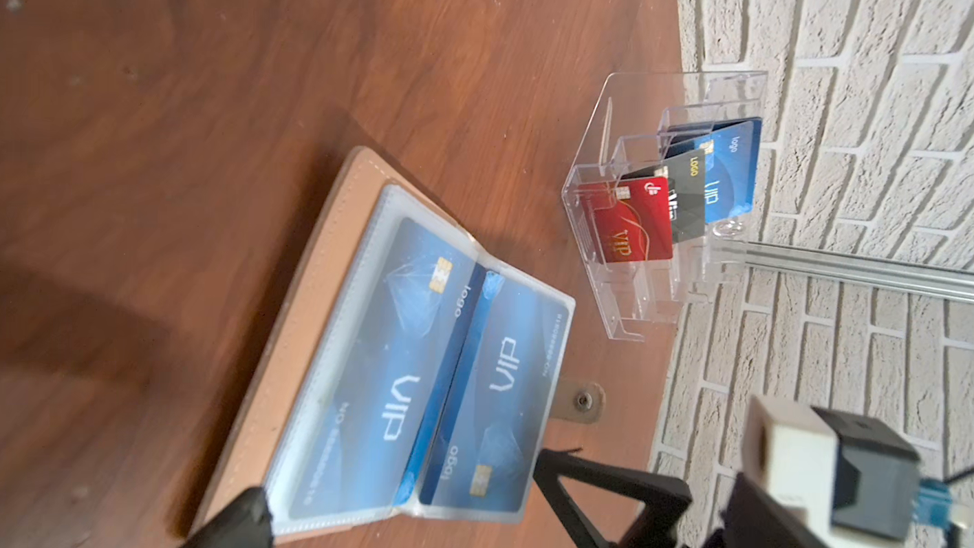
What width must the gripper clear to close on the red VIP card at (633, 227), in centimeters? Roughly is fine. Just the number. 5
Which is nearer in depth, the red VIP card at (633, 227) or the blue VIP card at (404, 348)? blue VIP card
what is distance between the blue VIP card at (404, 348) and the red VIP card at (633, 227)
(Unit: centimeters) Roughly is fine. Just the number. 21
